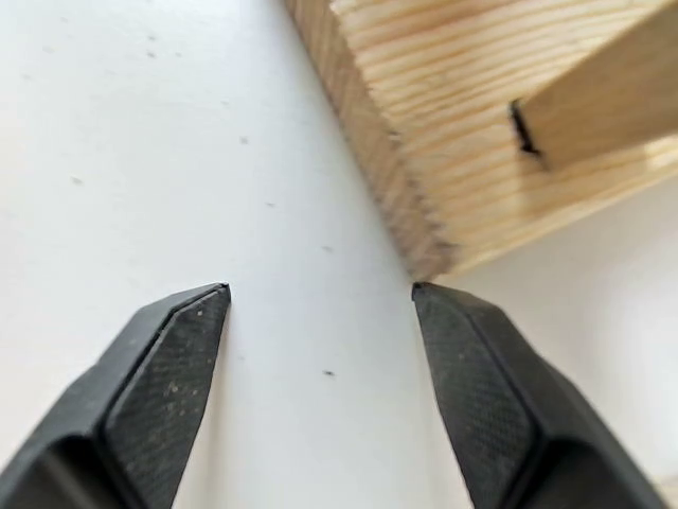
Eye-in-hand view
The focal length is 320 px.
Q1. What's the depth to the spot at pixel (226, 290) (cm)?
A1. 9.7 centimeters

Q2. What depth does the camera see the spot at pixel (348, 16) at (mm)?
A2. 100 millimeters

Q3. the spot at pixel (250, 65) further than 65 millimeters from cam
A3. Yes

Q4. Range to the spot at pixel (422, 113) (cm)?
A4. 9.8 centimeters

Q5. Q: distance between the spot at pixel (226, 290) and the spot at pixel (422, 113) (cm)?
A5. 8.0 centimeters

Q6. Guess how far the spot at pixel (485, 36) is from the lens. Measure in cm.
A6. 10.4 centimeters

